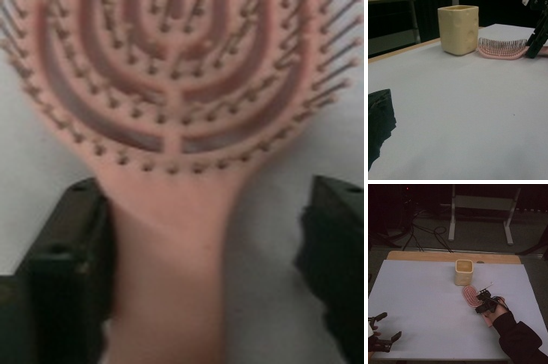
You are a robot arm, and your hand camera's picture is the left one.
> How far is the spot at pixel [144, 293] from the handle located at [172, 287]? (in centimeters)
0.5
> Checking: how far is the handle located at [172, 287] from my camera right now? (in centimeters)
7.9
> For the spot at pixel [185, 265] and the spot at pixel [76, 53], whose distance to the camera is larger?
spot at pixel [76, 53]
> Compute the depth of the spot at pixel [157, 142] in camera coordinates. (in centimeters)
8.8
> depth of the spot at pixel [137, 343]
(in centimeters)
7.8
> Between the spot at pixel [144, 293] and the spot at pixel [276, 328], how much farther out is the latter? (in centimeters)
3.2
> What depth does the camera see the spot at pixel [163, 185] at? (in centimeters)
8.2
